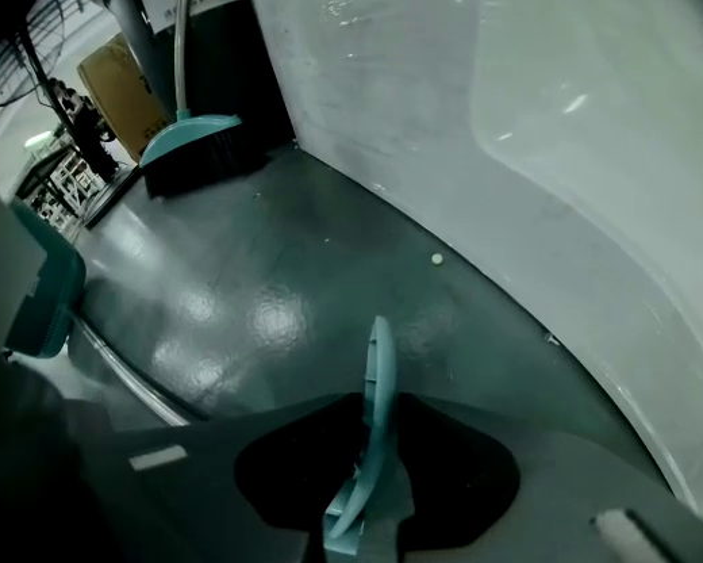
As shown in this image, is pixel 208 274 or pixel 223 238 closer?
pixel 208 274

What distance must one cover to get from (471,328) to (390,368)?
5.9 centimetres

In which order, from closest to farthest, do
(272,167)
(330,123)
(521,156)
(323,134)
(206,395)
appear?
(521,156) < (206,395) < (330,123) < (323,134) < (272,167)

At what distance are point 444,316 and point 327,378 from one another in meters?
0.083

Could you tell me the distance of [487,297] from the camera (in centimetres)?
11.9

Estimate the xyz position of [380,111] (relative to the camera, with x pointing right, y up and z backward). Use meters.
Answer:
(0.016, 0.118, -0.119)

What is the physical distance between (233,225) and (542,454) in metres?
0.332

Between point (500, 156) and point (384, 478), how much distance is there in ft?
0.601

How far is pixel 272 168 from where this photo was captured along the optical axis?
10.73 inches

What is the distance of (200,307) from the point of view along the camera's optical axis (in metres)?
0.166

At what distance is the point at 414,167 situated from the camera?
0.415ft

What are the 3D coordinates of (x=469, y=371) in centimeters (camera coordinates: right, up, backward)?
(6.8, -5.3, -9.9)

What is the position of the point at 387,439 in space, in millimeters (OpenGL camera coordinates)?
(17, -86, -91)

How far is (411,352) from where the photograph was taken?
11.3cm

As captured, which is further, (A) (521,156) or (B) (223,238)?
(B) (223,238)

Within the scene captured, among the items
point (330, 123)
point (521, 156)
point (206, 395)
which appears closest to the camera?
point (521, 156)

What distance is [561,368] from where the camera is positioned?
8.2cm

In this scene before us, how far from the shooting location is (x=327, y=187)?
0.218 meters

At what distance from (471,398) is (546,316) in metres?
0.070

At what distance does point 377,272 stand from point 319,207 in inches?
3.93

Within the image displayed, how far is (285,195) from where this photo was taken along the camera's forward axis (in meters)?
0.225

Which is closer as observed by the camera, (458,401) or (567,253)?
(567,253)

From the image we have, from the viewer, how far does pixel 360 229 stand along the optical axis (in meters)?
0.174
